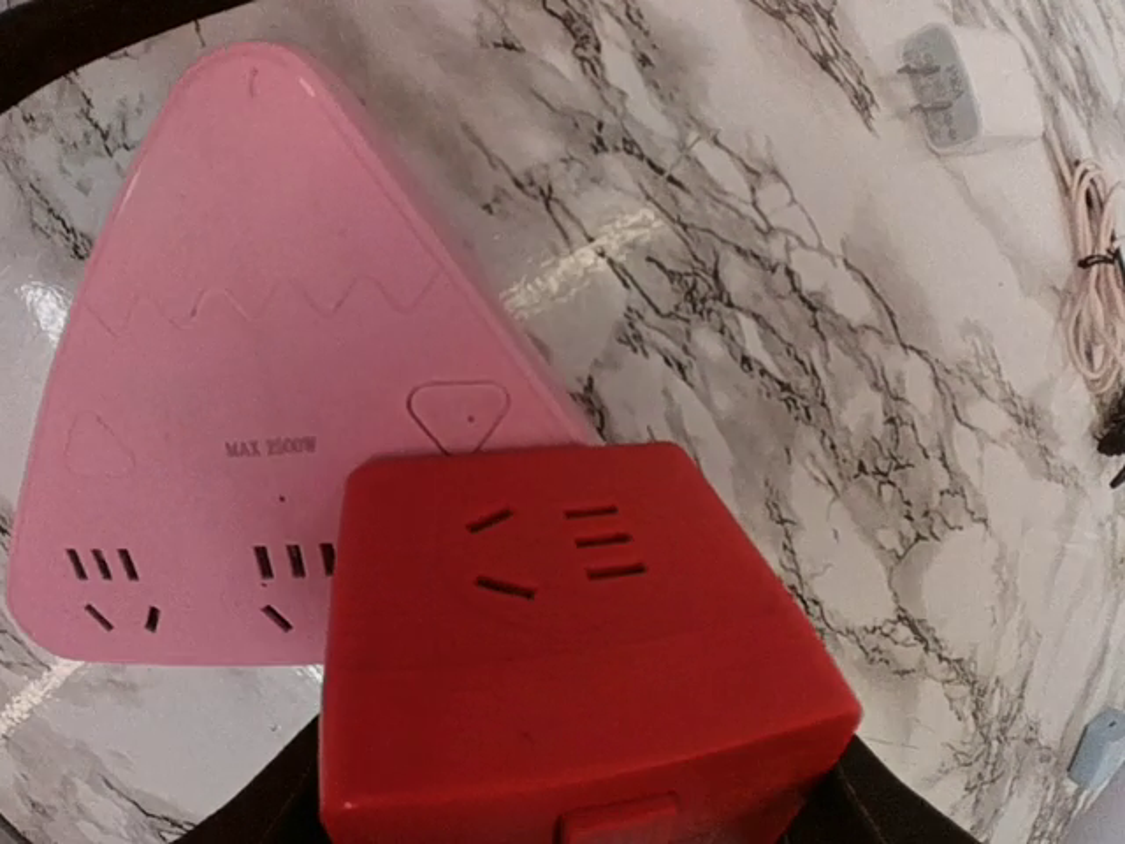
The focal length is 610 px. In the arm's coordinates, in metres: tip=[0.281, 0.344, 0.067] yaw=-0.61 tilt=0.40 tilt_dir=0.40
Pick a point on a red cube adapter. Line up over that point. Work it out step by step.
Red cube adapter: pixel (563, 651)
Spot straight below the gripper: (501, 596)
Offset right in the image ≈ -0.004 m
Offset up in the image ≈ 0.029 m (as if seen from straight overhead; perspective puts the point's pixel below the landing spot)
Image right, in the arm's axes = (cos(yaw), sin(yaw)) = (cos(-0.61), sin(-0.61)) = (0.820, -0.573)
Image up, in the arm's axes = (-sin(yaw), cos(yaw)) = (0.573, 0.820)
Move = offset right · image right + offset up · image up = -0.004 · (0.820, -0.573) + 0.029 · (0.573, 0.820) = (0.013, 0.026) m
Target = tip + move = (0.281, 0.344) + (0.013, 0.026) = (0.294, 0.370) m
Length of the move = √(0.013² + 0.026²) = 0.029 m
Lined up to begin with (within 0.02 m)? 0.029 ≥ 0.02, so no
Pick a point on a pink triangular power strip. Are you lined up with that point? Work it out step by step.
Pink triangular power strip: pixel (266, 350)
Spot straight below the gripper: (501, 596)
Offset right in the image ≈ -0.043 m
Offset up in the image ≈ 0.064 m
Image right, in the arm's axes = (cos(yaw), sin(yaw)) = (cos(-0.61), sin(-0.61)) = (0.820, -0.573)
Image up, in the arm's axes = (-sin(yaw), cos(yaw)) = (0.573, 0.820)
Move = offset right · image right + offset up · image up = -0.043 · (0.820, -0.573) + 0.064 · (0.573, 0.820) = (0.001, 0.077) m
Target = tip + move = (0.281, 0.344) + (0.001, 0.077) = (0.282, 0.421) m
Length of the move = √(0.001² + 0.077²) = 0.077 m
Lined up (within 0.02 m)? 0.077 ≥ 0.02, so no
